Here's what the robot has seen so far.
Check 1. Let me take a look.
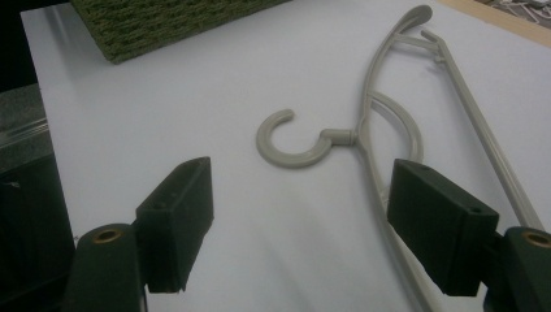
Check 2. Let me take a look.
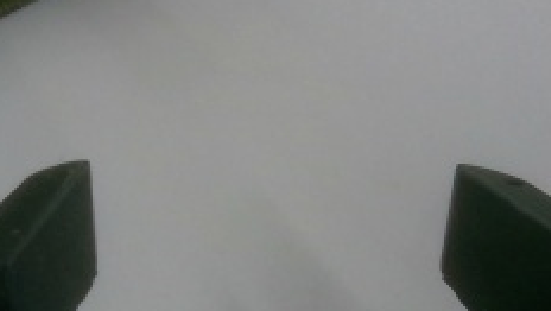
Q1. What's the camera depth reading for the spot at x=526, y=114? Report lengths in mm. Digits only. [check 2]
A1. 242

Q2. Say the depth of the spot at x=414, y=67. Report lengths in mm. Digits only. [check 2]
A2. 266

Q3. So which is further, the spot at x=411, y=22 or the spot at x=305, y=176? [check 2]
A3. spot at x=411, y=22

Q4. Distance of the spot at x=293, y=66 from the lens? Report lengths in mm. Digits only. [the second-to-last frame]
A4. 307

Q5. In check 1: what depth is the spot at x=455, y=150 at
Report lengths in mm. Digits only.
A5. 231

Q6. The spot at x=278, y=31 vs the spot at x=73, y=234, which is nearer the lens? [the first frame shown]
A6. spot at x=73, y=234

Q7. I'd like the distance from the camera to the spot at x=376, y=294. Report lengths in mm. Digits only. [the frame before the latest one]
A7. 167

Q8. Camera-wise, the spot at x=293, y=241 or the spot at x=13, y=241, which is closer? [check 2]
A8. spot at x=13, y=241

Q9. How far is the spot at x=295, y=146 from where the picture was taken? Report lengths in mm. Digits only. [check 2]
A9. 237

